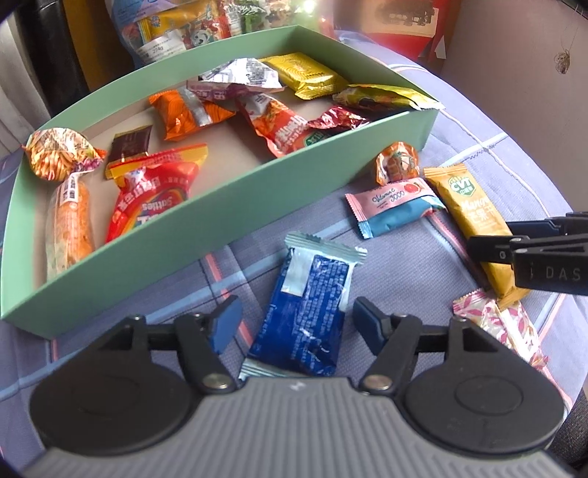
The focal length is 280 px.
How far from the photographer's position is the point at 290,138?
219 mm

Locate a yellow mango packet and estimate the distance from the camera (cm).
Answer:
(474, 220), 17.9 cm

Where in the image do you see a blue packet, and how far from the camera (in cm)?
(312, 309), 14.7 cm

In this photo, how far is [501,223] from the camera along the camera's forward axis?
0.585 feet

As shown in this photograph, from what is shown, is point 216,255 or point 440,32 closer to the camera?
point 216,255

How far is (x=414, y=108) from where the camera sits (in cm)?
17.7

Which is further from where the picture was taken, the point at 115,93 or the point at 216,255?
the point at 115,93

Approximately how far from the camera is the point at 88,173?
218 millimetres

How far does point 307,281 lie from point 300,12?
0.40m

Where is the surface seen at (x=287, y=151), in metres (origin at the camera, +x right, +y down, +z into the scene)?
(-0.007, -0.070, 0.218)

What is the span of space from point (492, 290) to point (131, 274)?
245 mm

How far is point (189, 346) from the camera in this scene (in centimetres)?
7.5

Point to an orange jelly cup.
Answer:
(398, 161)

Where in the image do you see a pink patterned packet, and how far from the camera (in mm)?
(504,324), 140 mm

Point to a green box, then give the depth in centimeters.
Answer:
(154, 253), 14.4 centimeters

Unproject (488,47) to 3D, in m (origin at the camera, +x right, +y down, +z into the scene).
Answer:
(0.819, -0.799, 0.728)

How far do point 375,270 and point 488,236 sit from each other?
85 millimetres

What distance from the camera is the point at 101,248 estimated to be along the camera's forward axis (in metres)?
0.12

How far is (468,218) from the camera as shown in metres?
0.18

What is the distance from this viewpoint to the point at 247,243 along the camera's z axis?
0.18 meters

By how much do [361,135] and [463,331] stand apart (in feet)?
0.44
